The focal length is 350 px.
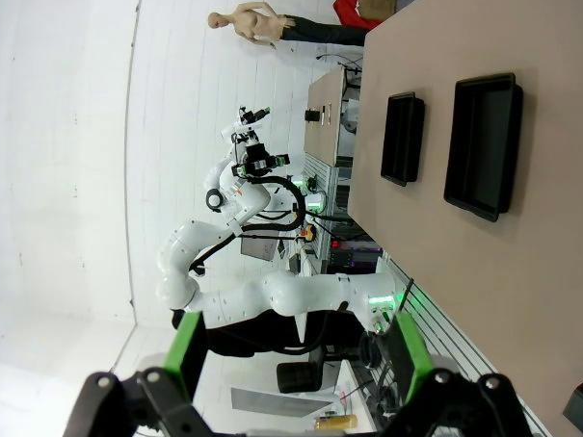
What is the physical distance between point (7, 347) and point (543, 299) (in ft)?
13.89

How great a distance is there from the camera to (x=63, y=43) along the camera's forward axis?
2.90 metres

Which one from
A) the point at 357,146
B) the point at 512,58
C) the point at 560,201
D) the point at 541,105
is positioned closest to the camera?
the point at 560,201

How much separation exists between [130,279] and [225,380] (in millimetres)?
1568

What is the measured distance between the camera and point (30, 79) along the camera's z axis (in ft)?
9.58

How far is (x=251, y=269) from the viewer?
147.30 inches

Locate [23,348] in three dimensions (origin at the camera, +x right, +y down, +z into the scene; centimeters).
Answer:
(-284.9, 137.7, 267.1)

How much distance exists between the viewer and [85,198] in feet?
10.85

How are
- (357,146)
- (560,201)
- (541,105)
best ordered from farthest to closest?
(357,146), (541,105), (560,201)

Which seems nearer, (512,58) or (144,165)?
(512,58)

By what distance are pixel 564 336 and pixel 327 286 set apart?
0.74m

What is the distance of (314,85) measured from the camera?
2.62 meters

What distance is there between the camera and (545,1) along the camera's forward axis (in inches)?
10.88

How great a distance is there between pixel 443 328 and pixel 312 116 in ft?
6.81

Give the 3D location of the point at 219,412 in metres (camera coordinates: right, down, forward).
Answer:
(-0.613, 1.641, 2.553)

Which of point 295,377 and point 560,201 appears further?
point 295,377

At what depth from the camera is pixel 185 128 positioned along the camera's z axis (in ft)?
10.92

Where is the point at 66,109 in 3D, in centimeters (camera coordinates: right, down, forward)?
(-247.0, -120.3, 307.7)

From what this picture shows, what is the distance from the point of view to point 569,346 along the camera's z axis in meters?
0.26

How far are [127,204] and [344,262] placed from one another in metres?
2.42

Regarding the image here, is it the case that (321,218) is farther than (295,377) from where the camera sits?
No

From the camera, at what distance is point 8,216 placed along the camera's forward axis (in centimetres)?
319.7

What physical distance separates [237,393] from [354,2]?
322.1cm
